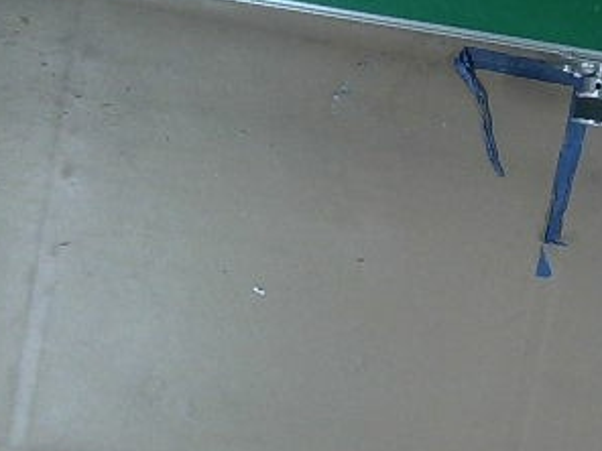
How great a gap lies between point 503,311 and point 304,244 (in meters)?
0.106

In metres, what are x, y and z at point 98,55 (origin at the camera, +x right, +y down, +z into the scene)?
(-0.099, -0.084, 0.486)

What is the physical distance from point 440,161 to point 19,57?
215 millimetres

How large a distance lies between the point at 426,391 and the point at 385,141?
129mm

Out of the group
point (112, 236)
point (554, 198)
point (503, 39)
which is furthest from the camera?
point (112, 236)

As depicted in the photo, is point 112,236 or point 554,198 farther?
point 112,236

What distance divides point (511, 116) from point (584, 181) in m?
0.049

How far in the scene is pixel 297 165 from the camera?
1.567 ft

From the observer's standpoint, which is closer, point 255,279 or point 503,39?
point 503,39

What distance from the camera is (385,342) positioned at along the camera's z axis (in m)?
0.479

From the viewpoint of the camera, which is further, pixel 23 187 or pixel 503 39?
pixel 23 187

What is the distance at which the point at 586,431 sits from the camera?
0.469 m

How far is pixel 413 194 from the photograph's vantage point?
471 mm

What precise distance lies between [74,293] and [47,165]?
6.5 centimetres

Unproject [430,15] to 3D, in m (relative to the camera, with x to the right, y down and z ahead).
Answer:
(0.054, -0.089, 0.394)

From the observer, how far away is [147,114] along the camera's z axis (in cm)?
48.5

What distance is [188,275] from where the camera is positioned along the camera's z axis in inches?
19.26

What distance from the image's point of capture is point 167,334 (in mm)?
493

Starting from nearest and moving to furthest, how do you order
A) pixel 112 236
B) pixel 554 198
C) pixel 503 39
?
pixel 503 39, pixel 554 198, pixel 112 236

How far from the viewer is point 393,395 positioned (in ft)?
1.577

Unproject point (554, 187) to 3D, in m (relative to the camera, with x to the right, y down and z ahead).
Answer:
(0.126, -0.019, 0.462)

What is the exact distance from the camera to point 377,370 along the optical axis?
48.1cm
